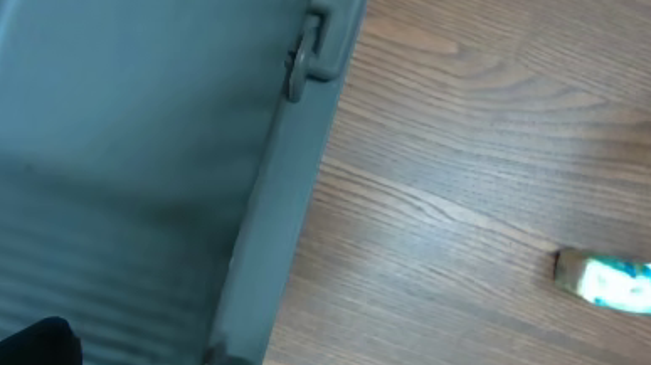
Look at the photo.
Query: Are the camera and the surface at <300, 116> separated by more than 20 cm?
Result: no
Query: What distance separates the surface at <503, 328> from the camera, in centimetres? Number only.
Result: 43.0
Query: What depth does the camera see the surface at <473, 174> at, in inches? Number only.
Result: 17.0
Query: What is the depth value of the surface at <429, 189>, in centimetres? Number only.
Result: 43.3
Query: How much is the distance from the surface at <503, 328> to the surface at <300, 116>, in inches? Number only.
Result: 13.3
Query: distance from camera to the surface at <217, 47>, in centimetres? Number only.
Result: 41.0
